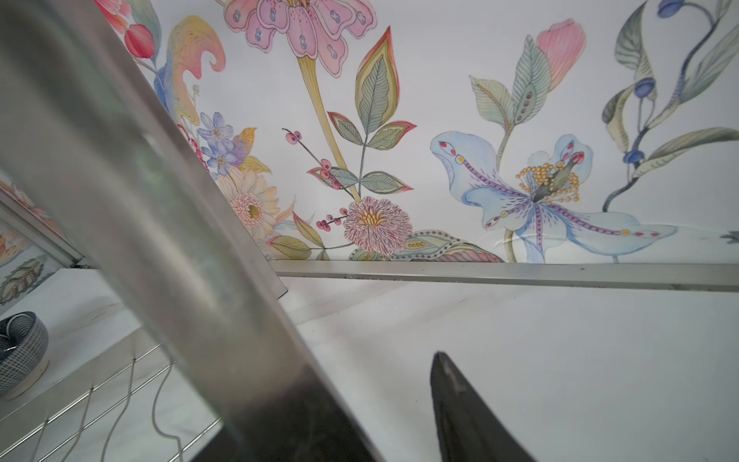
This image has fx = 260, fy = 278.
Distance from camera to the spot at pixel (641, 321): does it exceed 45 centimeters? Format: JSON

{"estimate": false}

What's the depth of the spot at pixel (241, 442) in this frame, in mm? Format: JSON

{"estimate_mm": 50}

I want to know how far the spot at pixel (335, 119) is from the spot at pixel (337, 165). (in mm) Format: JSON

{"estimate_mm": 51}

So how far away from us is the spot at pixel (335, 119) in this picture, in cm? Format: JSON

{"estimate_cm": 27}

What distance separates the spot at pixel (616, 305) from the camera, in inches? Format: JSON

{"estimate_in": 9}

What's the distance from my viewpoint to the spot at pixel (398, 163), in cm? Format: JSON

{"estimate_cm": 28}

